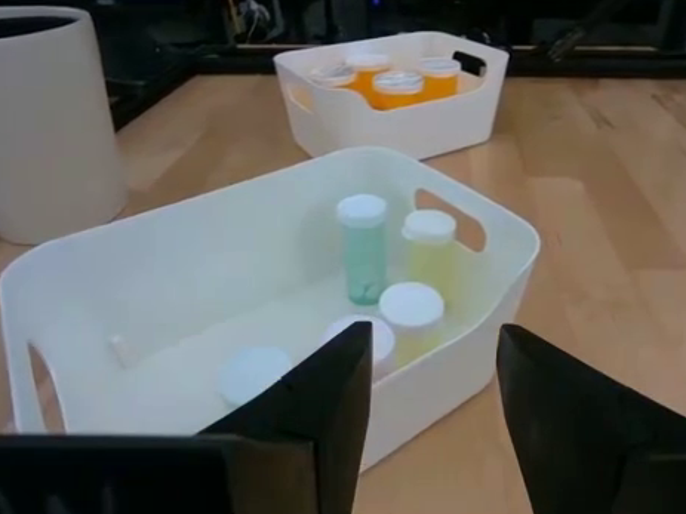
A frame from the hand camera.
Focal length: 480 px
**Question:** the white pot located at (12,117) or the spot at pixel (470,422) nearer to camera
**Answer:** the spot at pixel (470,422)

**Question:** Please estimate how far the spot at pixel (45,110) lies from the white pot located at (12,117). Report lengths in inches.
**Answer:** 0.7 inches

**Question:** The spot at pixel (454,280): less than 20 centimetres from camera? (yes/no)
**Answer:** no

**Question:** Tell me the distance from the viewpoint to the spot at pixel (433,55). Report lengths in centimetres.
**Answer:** 52.4 centimetres

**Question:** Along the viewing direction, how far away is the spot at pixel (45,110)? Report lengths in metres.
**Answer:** 0.328 metres

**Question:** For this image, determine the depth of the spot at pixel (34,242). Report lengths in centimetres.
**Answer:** 38.1 centimetres

